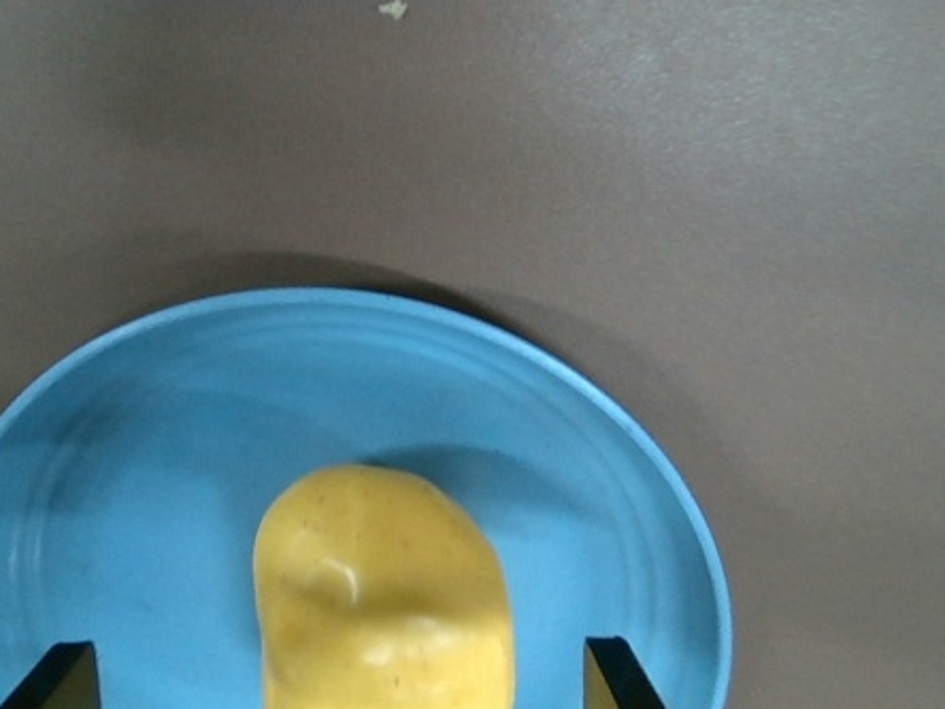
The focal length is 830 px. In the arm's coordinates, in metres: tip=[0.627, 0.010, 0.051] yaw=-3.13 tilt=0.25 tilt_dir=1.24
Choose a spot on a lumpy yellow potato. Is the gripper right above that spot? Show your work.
Lumpy yellow potato: at (379, 582)
Where the gripper would land: (348, 629)
Error right in the picture ~ 0.006 m
Error up in the picture ~ 0.008 m
Picture right, in the arm's axes = (cos(yaw), sin(yaw)) = (cos(-3.13), sin(-3.13)) = (-1.000, -0.012)
Picture up, in the arm's axes = (-sin(yaw), cos(yaw)) = (0.012, -1.000)
Move = error right * picture right + error up * picture up = 0.006 * (-1.000, -0.012) + 0.008 * (0.012, -1.000) = (-0.006, -0.008) m
Goal = tip + move = (0.627, 0.010) + (-0.006, -0.008) = (0.621, 0.002) m
Length of the move = sqrt((-0.006)**2 + (-0.008)**2) = 0.010 m
Lined up (within 0.02 m)? 0.010 < 0.02, so yes
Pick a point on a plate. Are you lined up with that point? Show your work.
Plate: at (109, 503)
Where the gripper would land: (348, 629)
Error right in the picture ~ -0.070 m
Error up in the picture ~ 0.002 m
Picture right, in the arm's axes = (cos(yaw), sin(yaw)) = (cos(-3.13), sin(-3.13)) = (-1.000, -0.012)
Picture up, in the arm's axes = (-sin(yaw), cos(yaw)) = (0.012, -1.000)
Move = error right * picture right + error up * picture up = -0.070 * (-1.000, -0.012) + 0.002 * (0.012, -1.000) = (0.070, -0.001) m
Goal = tip + move = (0.627, 0.010) + (0.070, -0.001) = (0.697, 0.009) m
Length of the move = sqrt(0.070**2 + (-0.001)**2) = 0.070 m
Lined up (within 0.02 m)? 0.070 >= 0.02, so no
